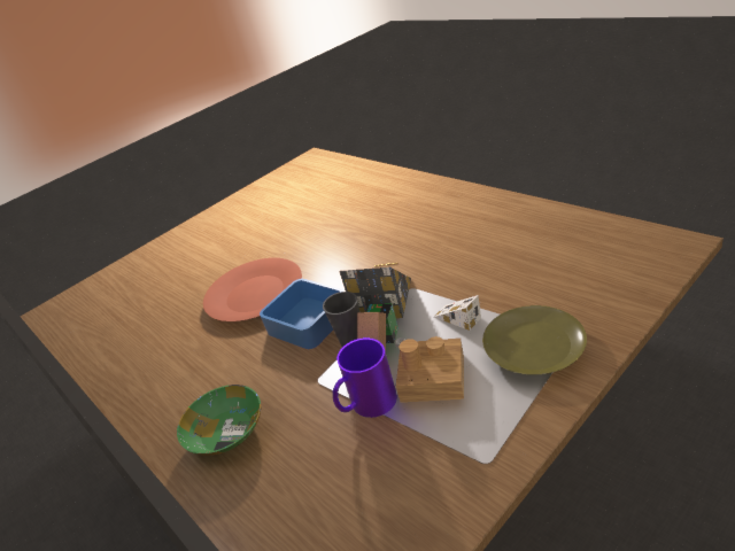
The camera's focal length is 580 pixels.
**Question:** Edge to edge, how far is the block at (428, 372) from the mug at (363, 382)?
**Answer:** 0.7 cm

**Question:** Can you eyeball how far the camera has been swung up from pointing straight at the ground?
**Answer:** 56°

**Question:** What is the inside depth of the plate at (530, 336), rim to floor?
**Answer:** 1.7 cm

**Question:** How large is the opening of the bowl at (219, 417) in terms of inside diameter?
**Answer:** 15.4 cm

